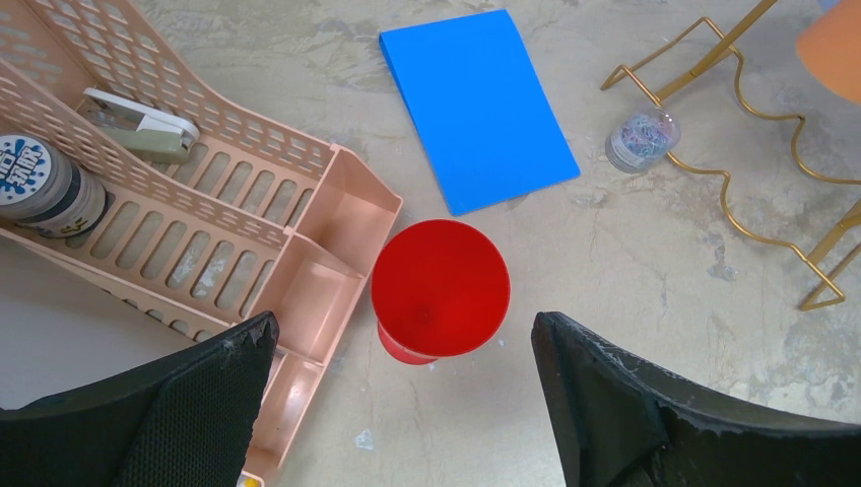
[request] Seen from the wrist camera, if the stapler located at (x=142, y=126) were carried over to a box held by the gripper, which way would the stapler located at (x=142, y=126) move, right or left?
[reply] right
[request] To move the stapler located at (x=142, y=126) closer to the middle of the picture, which way would it have to go, left or right?
[reply] right
